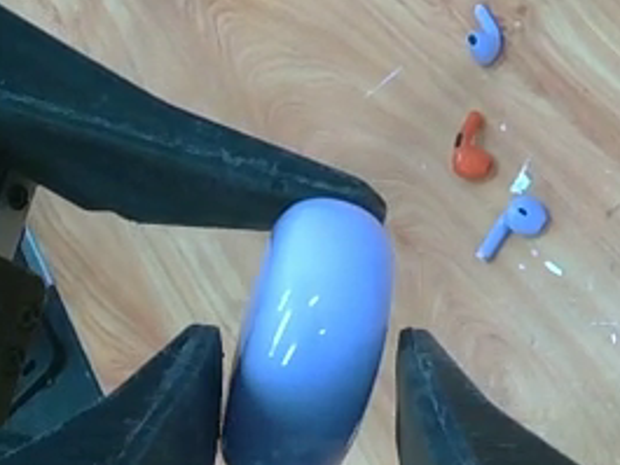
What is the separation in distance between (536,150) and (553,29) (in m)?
0.059

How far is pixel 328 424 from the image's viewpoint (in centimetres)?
13.0

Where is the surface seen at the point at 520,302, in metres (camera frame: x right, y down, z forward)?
(0.085, 0.028, 0.364)

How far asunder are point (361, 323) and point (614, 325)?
0.774 ft

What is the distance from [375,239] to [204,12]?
1.356 ft

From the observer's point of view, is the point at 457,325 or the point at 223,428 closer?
the point at 223,428

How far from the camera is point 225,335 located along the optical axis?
440mm

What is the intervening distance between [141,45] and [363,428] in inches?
11.19

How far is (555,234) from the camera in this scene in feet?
1.198

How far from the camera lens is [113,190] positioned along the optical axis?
0.181 metres

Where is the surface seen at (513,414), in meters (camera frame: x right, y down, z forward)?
(0.079, 0.071, 0.350)

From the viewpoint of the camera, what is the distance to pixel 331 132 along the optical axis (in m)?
0.447

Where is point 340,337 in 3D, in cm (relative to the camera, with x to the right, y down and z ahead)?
(0.4, 1.5, 12.9)

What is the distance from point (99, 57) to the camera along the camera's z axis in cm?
56.7

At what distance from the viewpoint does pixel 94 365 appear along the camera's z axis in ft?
1.577

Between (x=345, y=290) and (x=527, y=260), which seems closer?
(x=345, y=290)

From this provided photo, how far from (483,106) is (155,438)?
1.080ft

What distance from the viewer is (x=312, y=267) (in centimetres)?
13.4

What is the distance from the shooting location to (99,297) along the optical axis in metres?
0.495

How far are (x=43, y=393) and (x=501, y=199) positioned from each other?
26.8cm
